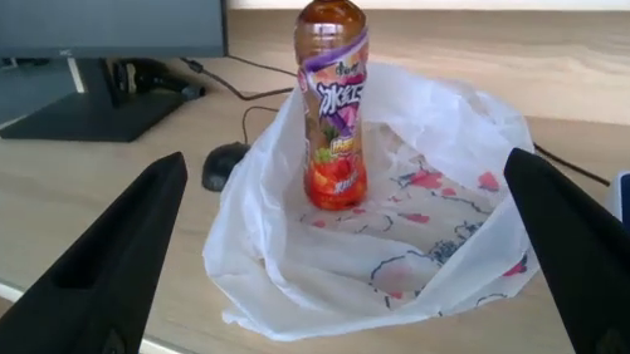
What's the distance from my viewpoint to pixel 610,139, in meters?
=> 0.52 m.
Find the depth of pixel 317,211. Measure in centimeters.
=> 42 cm.
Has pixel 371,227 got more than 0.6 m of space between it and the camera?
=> No.
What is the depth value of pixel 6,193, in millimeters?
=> 500 mm.
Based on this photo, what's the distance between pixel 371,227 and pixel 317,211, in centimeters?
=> 6 cm.
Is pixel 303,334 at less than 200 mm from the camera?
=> No.
